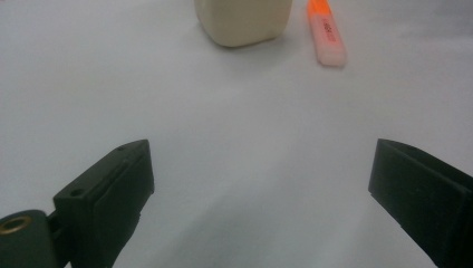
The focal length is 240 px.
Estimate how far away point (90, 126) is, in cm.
17.5
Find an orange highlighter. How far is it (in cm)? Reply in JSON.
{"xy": [330, 51], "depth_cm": 21.9}
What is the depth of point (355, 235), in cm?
13.4
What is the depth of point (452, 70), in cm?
22.8
